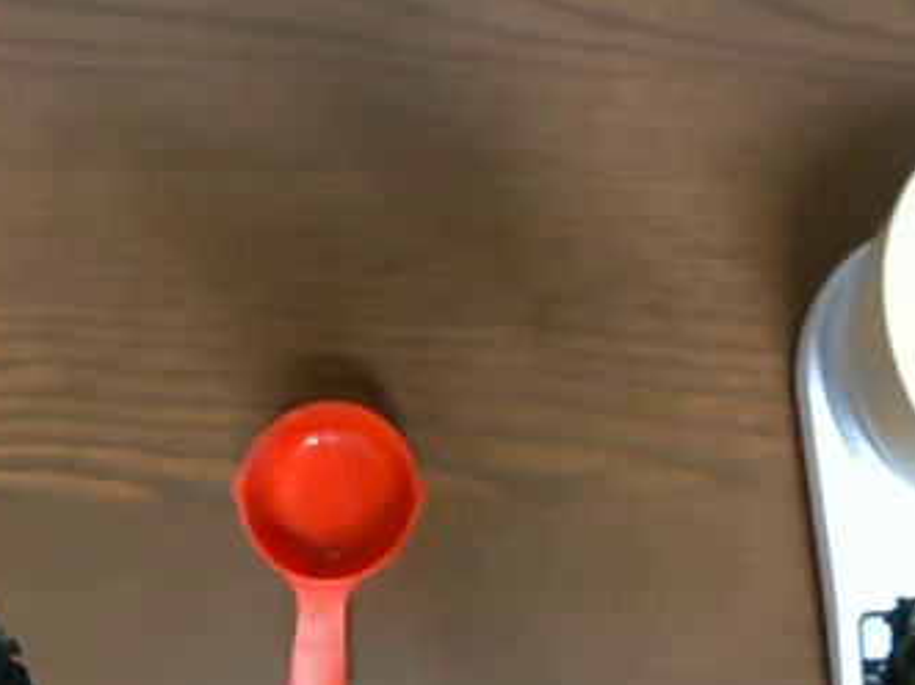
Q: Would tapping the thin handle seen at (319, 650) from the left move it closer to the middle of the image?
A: yes
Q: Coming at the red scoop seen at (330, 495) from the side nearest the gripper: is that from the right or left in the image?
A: right
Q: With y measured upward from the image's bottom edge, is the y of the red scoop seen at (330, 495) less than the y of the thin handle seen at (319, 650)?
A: no
